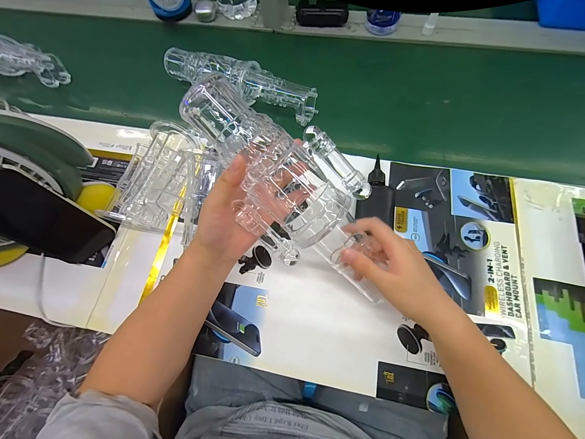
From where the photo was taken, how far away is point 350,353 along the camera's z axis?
0.318 metres

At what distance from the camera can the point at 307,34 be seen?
539 mm

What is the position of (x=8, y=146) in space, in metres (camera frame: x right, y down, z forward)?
(-0.315, -0.081, 0.274)

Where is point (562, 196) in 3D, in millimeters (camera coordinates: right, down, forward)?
(410, -34, 375)

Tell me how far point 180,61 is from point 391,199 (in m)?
0.439

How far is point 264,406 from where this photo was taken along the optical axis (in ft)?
1.228

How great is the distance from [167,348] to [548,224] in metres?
0.537

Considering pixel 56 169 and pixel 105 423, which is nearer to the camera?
pixel 105 423

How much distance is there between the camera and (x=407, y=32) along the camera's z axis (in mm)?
519

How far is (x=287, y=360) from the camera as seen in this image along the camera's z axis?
0.319 metres

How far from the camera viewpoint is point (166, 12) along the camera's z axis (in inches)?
21.05

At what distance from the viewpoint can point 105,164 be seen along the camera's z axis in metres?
0.431

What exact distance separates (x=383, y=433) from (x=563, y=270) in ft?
1.148

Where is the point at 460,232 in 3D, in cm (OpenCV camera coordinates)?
(24.9, 1.9, 36.5)

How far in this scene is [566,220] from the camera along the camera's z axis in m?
0.362

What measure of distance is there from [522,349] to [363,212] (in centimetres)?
26.0

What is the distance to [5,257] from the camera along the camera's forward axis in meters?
0.371

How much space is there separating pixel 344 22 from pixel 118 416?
0.730 meters

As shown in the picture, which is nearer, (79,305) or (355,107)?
(79,305)

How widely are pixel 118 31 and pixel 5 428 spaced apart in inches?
37.88

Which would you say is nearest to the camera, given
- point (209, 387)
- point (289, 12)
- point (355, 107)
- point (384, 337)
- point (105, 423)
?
point (105, 423)

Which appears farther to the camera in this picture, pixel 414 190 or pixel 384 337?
pixel 414 190

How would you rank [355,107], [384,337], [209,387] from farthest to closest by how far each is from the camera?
1. [355,107]
2. [209,387]
3. [384,337]
